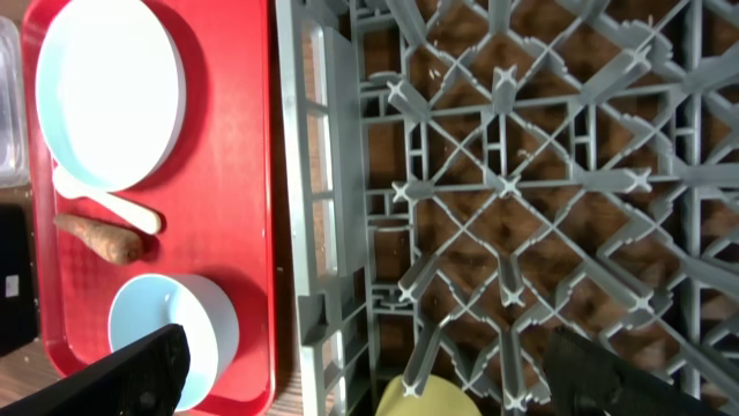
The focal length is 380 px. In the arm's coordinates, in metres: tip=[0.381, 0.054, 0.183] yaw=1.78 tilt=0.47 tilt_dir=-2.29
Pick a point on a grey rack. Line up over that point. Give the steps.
Grey rack: pixel (329, 90)
Where the gripper would land: (441, 241)
Offset right in the picture ≈ -0.065 m
Offset up in the picture ≈ 0.099 m
Picture right, in the arm's axes = (cos(yaw), sin(yaw)) = (cos(1.78), sin(1.78)) = (-0.208, 0.978)
Picture up, in the arm's axes = (-sin(yaw), cos(yaw)) = (-0.978, -0.208)
Move = offset right · picture right + offset up · picture up = -0.065 · (-0.208, 0.978) + 0.099 · (-0.978, -0.208) = (-0.083, -0.084) m
Goal = tip + move = (0.381, 0.054) + (-0.083, -0.084) = (0.298, -0.030) m
Length of the move = √((-0.083)² + (-0.084)²) = 0.118 m
Lined up before the move (within 0.02 m)? 0.118 ≥ 0.02, so no
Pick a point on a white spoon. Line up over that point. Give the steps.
White spoon: pixel (73, 190)
Where the gripper would land: (441, 241)
Offset right in the picture ≈ -0.380 m
Offset up in the picture ≈ 0.034 m
Picture right, in the arm's axes = (cos(yaw), sin(yaw)) = (cos(1.78), sin(1.78)) = (-0.208, 0.978)
Picture up, in the arm's axes = (-sin(yaw), cos(yaw)) = (-0.978, -0.208)
Move = offset right · picture right + offset up · picture up = -0.380 · (-0.208, 0.978) + 0.034 · (-0.978, -0.208) = (0.046, -0.379) m
Goal = tip + move = (0.381, 0.054) + (0.046, -0.379) = (0.427, -0.325) m
Length of the move = √(0.046² + (-0.379)²) = 0.382 m
Lined up before the move (within 0.02 m)? 0.382 ≥ 0.02, so no
